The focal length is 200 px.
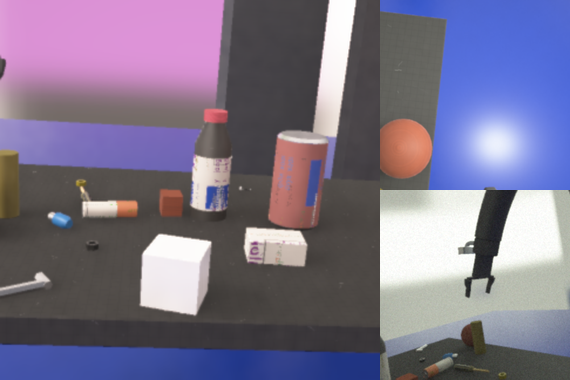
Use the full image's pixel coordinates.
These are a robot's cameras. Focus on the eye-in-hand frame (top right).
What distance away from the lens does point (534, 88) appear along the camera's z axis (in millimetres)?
1106

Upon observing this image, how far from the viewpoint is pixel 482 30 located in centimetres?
113.0

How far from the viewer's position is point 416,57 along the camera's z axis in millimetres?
285

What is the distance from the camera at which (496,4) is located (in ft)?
3.900

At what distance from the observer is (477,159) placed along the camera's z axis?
3.104 ft

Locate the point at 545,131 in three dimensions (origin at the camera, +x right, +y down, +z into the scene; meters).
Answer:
(0.332, 0.178, 1.059)

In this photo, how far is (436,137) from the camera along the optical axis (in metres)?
0.928

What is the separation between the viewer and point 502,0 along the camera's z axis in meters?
1.203

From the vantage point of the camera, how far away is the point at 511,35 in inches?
45.60

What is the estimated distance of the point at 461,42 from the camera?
108.6cm
